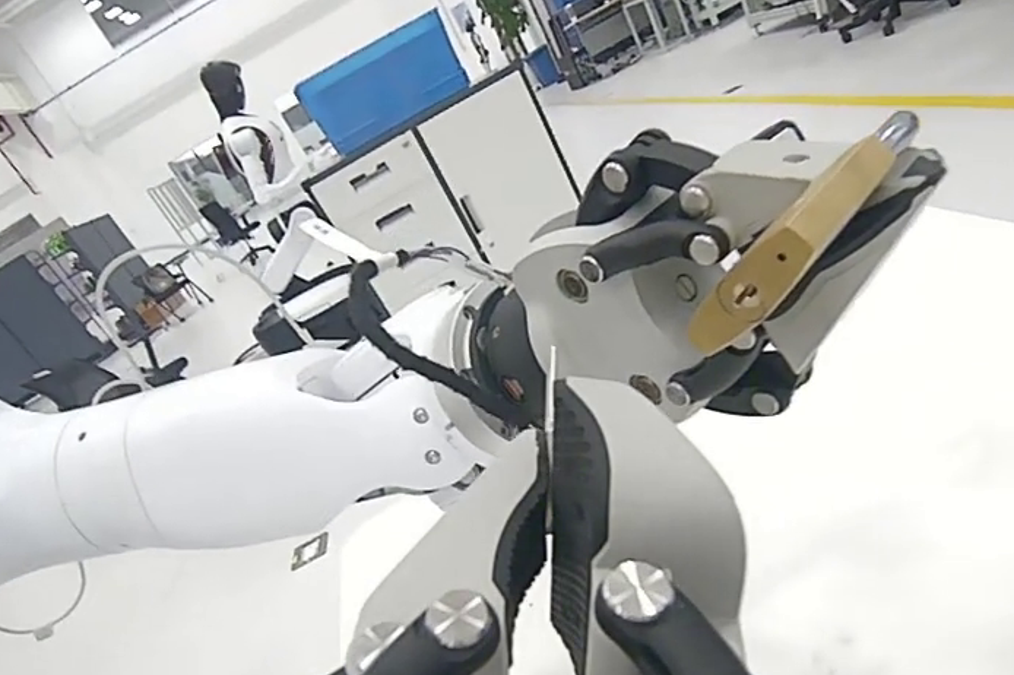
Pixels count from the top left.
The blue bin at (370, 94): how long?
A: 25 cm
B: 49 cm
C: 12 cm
B
